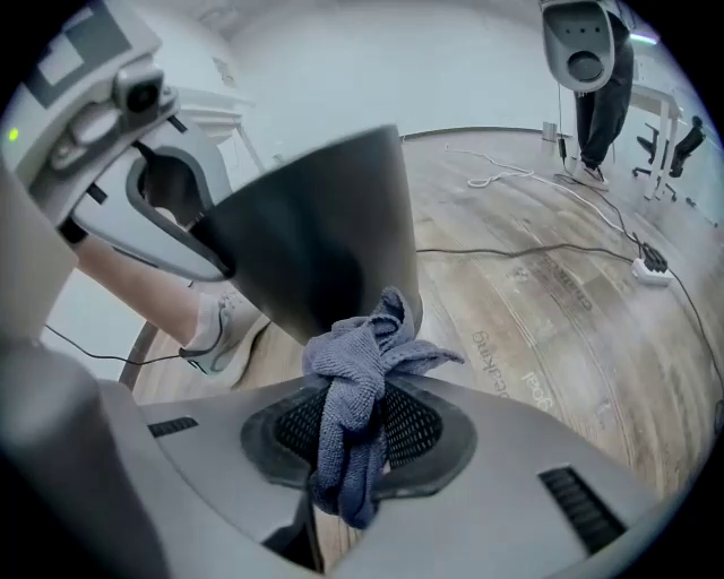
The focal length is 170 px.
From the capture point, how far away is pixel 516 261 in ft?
0.908

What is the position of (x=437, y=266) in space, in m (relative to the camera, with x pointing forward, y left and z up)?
(0.333, -0.157, 0.043)

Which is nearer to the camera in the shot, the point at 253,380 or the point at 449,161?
the point at 253,380

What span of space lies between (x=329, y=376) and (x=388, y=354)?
3.6 centimetres

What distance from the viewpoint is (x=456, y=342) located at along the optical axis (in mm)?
227

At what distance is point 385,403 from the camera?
85 mm

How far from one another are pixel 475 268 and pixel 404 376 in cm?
30.2

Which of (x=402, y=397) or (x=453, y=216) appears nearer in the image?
(x=402, y=397)

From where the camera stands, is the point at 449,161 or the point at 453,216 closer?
the point at 453,216

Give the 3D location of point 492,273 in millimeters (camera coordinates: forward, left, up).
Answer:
(281, -253, 28)

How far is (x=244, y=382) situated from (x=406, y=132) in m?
3.682

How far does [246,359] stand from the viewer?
304 millimetres

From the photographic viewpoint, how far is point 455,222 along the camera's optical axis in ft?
1.364

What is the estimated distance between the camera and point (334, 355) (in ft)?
0.281

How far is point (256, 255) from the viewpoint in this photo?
93 mm

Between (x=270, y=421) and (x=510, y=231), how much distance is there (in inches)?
20.86

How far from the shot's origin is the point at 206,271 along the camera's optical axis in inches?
3.29

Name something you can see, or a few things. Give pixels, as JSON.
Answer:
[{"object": "blue-grey cloth", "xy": [355, 396]}, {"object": "bin", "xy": [321, 238]}]
